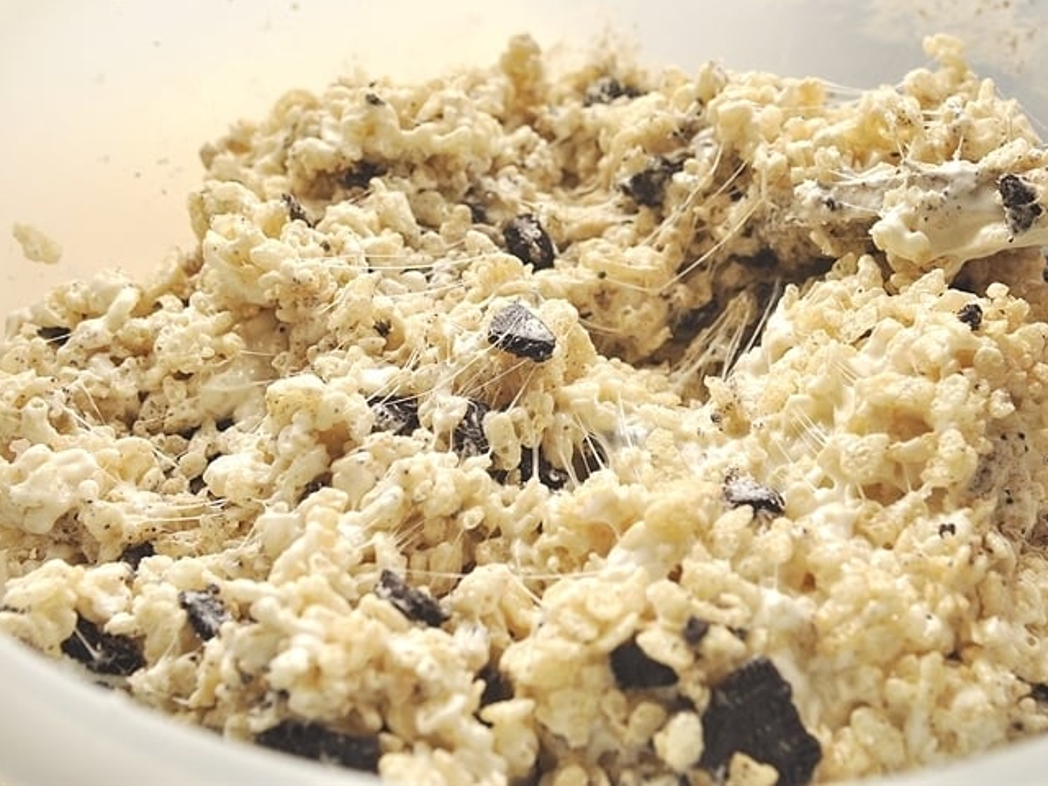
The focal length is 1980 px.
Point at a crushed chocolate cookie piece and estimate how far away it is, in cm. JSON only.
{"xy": [323, 744], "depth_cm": 37.1}
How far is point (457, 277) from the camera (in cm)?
48.4
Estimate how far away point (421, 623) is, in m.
0.392
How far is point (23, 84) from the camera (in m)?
0.524
